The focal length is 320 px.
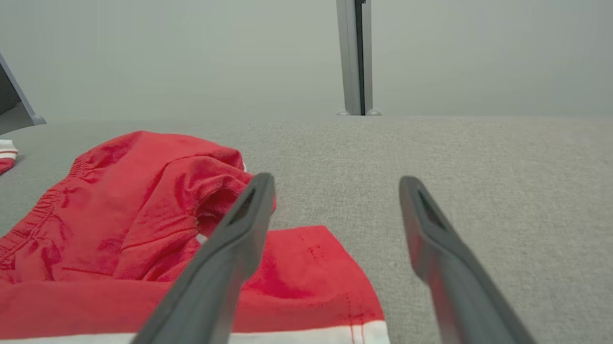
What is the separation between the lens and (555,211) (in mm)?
222

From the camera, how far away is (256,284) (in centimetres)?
17.9

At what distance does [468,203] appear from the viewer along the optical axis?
24.3 cm

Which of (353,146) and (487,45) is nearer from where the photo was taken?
(353,146)

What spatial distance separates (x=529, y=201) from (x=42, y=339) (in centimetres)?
32.6

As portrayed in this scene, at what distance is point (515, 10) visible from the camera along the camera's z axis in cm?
51.8

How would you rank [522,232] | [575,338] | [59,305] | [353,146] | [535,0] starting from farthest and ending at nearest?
[535,0]
[353,146]
[522,232]
[59,305]
[575,338]

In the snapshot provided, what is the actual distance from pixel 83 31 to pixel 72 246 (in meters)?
0.788

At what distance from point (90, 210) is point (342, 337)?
19.5 centimetres

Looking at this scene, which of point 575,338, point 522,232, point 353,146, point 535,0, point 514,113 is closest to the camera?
point 575,338

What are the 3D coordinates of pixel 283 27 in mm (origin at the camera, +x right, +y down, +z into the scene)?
(-47, -296, 653)

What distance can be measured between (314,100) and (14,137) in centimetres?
52.6

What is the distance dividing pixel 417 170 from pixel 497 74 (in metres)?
0.446

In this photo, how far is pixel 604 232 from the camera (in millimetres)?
200

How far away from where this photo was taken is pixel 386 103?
2.258 ft

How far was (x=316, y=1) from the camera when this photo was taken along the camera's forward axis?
0.607 metres

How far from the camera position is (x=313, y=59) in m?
0.672

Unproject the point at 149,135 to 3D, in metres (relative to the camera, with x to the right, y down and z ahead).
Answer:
(-0.140, -0.033, 0.298)

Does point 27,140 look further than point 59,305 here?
Yes

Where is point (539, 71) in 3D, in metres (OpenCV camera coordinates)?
(0.446, -0.193, 0.560)

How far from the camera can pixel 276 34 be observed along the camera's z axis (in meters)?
0.664

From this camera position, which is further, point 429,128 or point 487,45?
point 487,45
